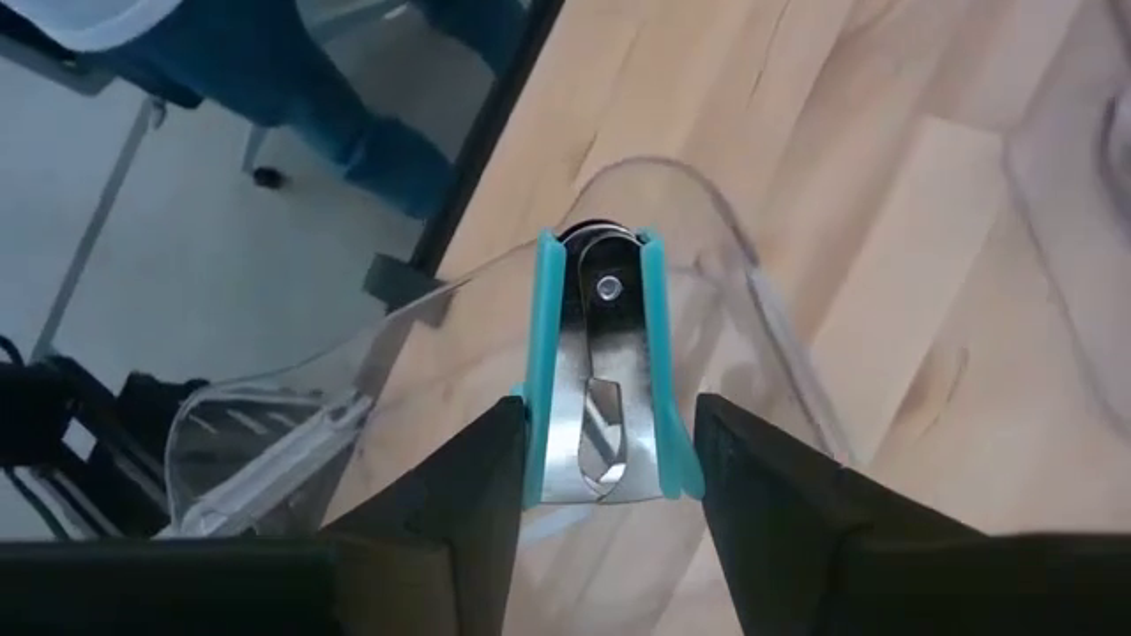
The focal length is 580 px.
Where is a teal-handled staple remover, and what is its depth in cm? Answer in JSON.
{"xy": [610, 453], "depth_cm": 10.1}
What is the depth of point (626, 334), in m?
0.098
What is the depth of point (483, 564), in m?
0.069
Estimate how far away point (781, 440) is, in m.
0.084
